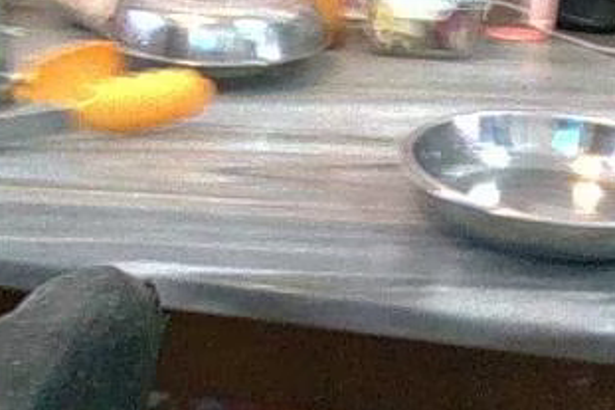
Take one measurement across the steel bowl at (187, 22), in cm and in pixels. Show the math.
Actual size: about 15.7 cm
Opposite edges: (111, 22), (321, 22)
Size in pixels = 321 - 111 = 210 px
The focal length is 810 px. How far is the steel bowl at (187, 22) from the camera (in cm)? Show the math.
Depth = focal length * actual size / size in pixels = 810 * 15.7 / 210 = 60.6 cm
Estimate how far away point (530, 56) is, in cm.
72.9
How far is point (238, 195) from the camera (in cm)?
42.5
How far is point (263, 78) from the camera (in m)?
0.62
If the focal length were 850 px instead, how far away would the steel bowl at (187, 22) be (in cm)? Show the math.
Depth = focal length * actual size / size in pixels = 850 * 15.7 / 210 = 63.5 cm
